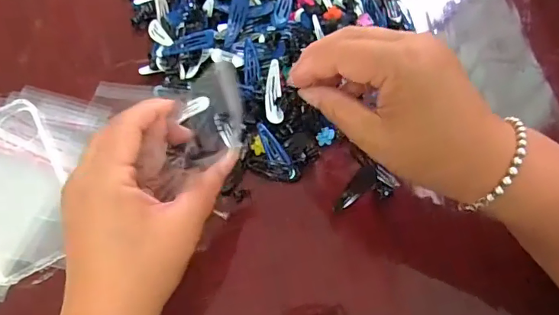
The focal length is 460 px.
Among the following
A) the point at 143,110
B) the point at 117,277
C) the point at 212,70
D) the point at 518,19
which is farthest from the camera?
the point at 518,19

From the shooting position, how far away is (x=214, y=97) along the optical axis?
35.1 centimetres

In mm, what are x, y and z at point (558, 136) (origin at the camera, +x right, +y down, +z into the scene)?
(290, -22, 474)

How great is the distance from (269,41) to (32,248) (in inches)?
9.14

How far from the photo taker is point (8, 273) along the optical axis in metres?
0.315

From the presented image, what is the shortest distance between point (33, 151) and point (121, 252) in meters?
0.166

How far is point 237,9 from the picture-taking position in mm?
356

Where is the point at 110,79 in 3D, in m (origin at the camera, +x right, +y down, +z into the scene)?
(-0.140, -0.064, 0.377)

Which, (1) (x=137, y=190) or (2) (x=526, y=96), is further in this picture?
(2) (x=526, y=96)

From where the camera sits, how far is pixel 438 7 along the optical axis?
45.9cm

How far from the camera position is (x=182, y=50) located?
357 millimetres

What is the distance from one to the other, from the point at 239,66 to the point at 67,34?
159 millimetres

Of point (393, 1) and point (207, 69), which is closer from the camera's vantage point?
point (207, 69)

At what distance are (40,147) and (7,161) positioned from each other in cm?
2.5

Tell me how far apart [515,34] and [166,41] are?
0.361 m

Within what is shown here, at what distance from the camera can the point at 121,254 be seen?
23.7 centimetres

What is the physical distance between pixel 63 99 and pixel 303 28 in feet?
0.660

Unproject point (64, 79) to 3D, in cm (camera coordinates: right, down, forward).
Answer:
(-17.7, -6.4, 37.6)

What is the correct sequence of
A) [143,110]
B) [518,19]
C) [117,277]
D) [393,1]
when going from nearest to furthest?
1. [117,277]
2. [143,110]
3. [393,1]
4. [518,19]

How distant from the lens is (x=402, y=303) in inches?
15.70

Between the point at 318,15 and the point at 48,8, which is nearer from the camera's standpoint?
the point at 318,15

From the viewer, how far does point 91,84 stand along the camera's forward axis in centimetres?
37.6

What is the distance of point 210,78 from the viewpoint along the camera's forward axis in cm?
35.3
